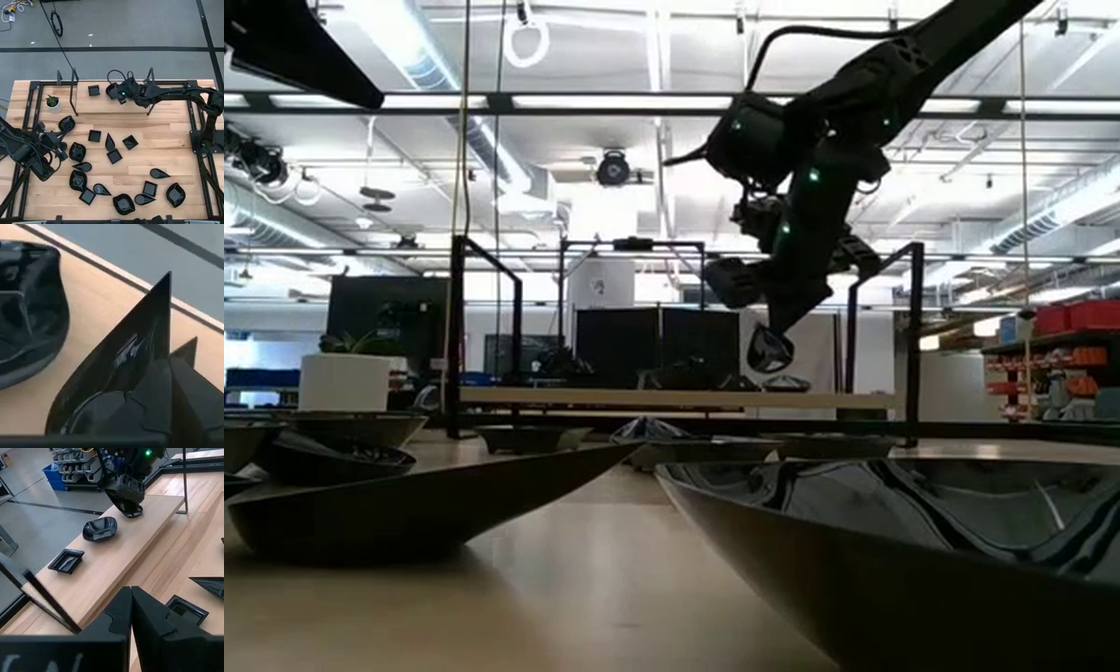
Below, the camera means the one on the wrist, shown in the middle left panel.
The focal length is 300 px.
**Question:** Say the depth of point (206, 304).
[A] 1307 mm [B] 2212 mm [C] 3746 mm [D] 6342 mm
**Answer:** A

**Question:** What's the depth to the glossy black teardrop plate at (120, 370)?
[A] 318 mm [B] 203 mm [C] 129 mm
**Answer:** C

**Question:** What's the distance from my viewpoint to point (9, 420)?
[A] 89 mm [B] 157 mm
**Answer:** B

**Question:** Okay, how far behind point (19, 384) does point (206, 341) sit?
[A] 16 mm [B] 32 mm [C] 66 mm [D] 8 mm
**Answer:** B

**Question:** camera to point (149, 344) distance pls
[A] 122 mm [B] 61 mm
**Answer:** A

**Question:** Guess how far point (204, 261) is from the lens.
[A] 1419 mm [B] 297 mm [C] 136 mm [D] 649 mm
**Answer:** A

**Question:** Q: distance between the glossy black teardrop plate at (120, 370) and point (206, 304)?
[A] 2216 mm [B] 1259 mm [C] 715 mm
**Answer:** B

